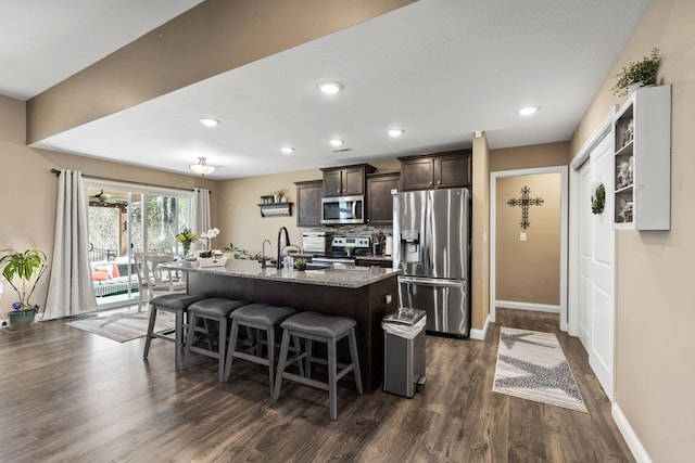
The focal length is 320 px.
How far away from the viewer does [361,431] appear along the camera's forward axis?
205 centimetres

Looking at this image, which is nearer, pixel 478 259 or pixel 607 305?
pixel 607 305

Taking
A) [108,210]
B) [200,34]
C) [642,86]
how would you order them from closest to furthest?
[642,86] < [200,34] < [108,210]

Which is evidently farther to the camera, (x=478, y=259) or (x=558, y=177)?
(x=558, y=177)

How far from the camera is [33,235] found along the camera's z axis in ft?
14.7

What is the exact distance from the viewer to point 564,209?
4.07 metres

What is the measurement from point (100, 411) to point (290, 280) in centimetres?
161

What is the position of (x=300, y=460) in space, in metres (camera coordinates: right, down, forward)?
(-0.27, 1.29, 1.79)

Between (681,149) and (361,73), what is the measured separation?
1871 millimetres

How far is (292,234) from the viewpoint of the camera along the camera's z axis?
6352mm

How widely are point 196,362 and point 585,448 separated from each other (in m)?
3.17

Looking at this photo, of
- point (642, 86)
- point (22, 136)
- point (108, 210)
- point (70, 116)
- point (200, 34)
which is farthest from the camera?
point (108, 210)

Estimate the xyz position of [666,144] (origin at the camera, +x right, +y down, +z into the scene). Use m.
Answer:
(1.53, -0.42, 1.52)

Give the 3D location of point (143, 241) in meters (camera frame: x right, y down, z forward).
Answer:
(-3.75, 0.18, 5.84)

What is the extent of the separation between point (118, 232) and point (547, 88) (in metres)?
6.50

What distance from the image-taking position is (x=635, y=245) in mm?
1918

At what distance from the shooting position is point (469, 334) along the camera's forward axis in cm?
392

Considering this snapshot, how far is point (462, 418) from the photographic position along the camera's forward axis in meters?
2.21

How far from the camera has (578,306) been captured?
151 inches

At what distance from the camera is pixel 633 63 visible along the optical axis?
1866 mm

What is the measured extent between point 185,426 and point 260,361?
633 mm

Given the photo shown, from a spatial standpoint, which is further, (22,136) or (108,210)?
(108,210)

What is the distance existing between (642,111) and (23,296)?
6.74m
